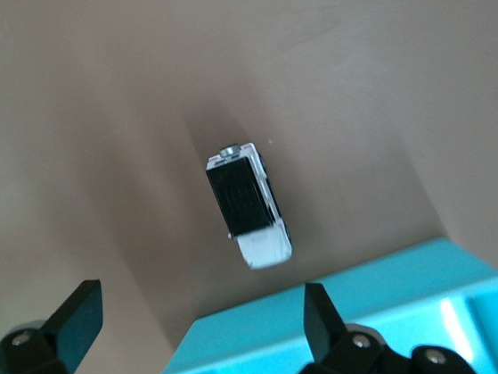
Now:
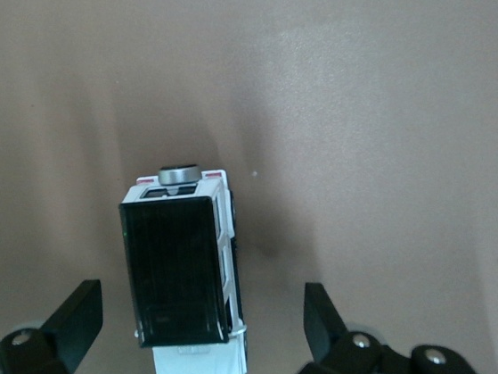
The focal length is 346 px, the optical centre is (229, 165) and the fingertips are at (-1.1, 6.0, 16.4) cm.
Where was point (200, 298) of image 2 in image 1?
[254, 206]
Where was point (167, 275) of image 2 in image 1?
[236, 196]
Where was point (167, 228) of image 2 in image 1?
[230, 174]
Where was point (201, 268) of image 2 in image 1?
[250, 191]
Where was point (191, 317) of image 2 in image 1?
[252, 217]
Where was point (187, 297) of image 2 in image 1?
[247, 207]
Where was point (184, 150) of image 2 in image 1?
[229, 137]
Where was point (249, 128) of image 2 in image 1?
[261, 118]
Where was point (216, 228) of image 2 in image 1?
[254, 171]
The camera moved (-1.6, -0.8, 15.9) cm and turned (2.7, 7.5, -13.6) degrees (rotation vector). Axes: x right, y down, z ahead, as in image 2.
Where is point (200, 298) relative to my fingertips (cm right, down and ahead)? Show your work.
Match in image 1: (254, 206)
Lens distortion: small
Corrected for the turn = (254, 206) rotated by (-2.7, -7.5, 13.6) degrees = (197, 222)
Shift in y = 222 - 298 = -76 px
Pixels from centre = 222 - 165 = 57 px
Depth = (focal length * move down - pixels from centre * move ahead) / shift = (346 * (-0.8) - 57 * 15.9) / (-76) = (-276.8 - 906.3) / (-76) = -1183.1 / (-76) = 15.6 cm
Right of the camera = (x - centre x) * depth / focal length = (200 - 229) * 15.6 / 346 = -1.3 cm
Down from the camera = (y - centre y) * depth / focal length = (298 - 165) * 15.6 / 346 = 6.0 cm
Offset = (right, down, depth) - fingertips = (-1.3, 6.0, 15.6) - (-1.1, 6.0, 16.4) = (-0.2, 0.0, -0.8) cm
Between the fingers? yes
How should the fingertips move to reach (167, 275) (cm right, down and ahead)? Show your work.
Match in image 1: (236, 196)
Lens distortion: small
Corrected for the turn = (236, 196) rotated by (-2.7, -7.5, 13.6) degrees = (181, 208)
Shift in y = 208 - 275 = -67 px
Pixels from centre = 208 - 165 = 43 px
Depth = (focal length * move down - pixels from centre * move ahead) / shift = (346 * (-0.8) - 43 * 15.9) / (-67) = (-276.8 - 683.7) / (-67) = -960.5 / (-67) = 14.3 cm
Right of the camera = (x - centre x) * depth / focal length = (167 - 229) * 14.3 / 346 = -2.6 cm
Down from the camera = (y - centre y) * depth / focal length = (275 - 165) * 14.3 / 346 = 4.5 cm
Offset = (right, down, depth) - fingertips = (-2.6, 4.5, 14.3) - (-1.1, 6.0, 16.4) = (-1.5, -1.5, -2.1) cm
Between the fingers? maybe
